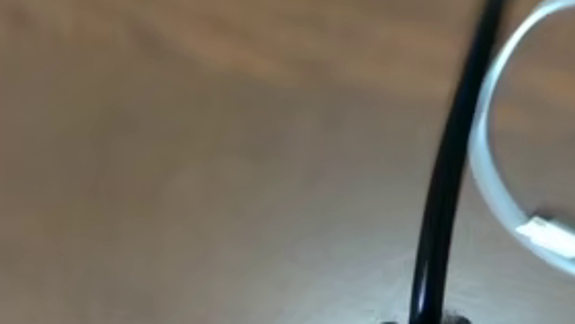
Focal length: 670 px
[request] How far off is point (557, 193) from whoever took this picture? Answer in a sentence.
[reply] From the viewpoint of this photo, point (557, 193) is 24.2 centimeters away.
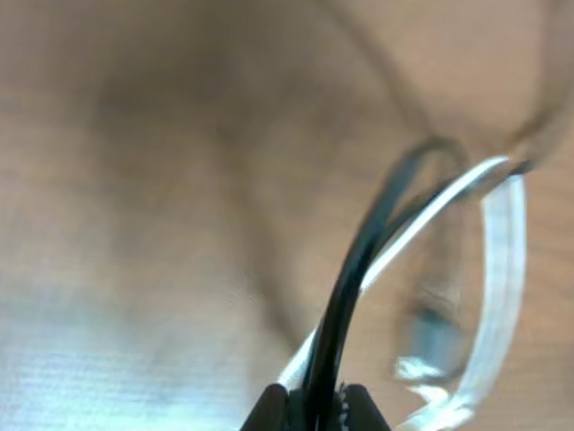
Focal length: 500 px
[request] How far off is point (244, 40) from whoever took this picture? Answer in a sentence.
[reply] From the viewpoint of this photo, point (244, 40) is 17.3 centimeters away.
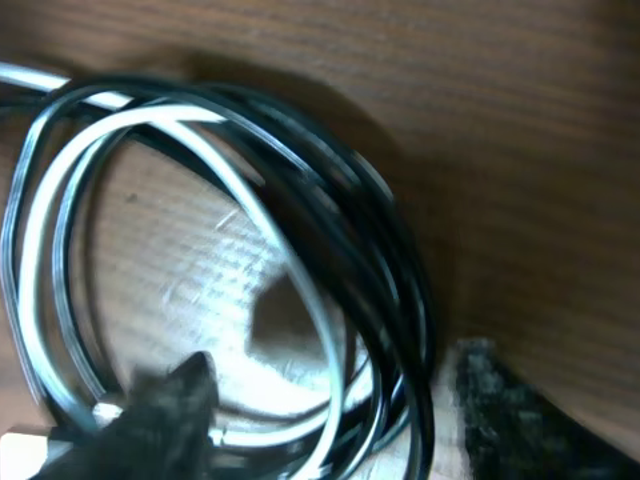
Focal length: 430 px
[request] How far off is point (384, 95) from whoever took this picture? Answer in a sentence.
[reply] From the viewpoint of this photo, point (384, 95) is 9.2 centimeters away.
